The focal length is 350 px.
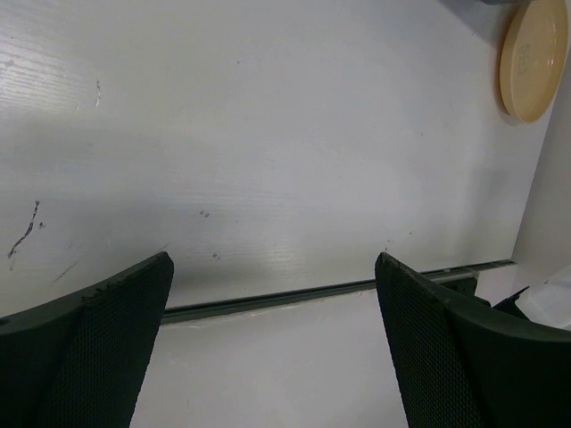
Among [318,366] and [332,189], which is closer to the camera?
[332,189]

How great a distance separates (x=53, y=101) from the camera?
21.4cm

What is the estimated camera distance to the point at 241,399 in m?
0.36

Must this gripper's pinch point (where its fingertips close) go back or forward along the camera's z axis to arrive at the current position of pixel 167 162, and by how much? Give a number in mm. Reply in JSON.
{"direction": "forward", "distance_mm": 115}

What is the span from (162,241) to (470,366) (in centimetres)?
24.8

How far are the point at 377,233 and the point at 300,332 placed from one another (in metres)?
0.15

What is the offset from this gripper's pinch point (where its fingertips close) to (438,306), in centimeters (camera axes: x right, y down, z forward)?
(4.5, 0.6, -6.1)

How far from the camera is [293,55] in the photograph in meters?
0.31

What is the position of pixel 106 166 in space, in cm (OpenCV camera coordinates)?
(-12.4, -3.5, 24.1)

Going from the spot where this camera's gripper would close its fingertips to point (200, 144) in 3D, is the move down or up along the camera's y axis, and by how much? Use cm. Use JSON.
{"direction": "up", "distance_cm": 7.4}

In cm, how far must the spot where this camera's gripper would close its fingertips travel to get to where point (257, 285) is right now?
20.5

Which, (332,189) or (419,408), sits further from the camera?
(332,189)

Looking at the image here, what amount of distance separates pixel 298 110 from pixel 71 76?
0.18 meters

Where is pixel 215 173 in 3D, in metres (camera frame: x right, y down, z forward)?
(-0.058, -0.036, 0.291)

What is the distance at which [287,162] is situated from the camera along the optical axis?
33.2cm

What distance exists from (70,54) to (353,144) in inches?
10.38

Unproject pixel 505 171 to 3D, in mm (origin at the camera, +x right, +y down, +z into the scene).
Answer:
(391, -81, 618)

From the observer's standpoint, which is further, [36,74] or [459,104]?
[459,104]

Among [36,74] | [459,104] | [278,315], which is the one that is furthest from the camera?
[459,104]

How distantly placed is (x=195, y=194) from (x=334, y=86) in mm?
172

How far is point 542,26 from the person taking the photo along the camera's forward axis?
560 mm

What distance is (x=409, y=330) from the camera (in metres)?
0.10

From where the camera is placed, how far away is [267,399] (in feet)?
1.27

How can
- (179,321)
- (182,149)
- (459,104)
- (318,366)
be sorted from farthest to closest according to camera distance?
(459,104), (318,366), (179,321), (182,149)

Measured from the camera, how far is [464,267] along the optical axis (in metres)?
0.62

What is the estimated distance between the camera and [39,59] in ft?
0.67

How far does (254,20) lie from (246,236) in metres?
0.18
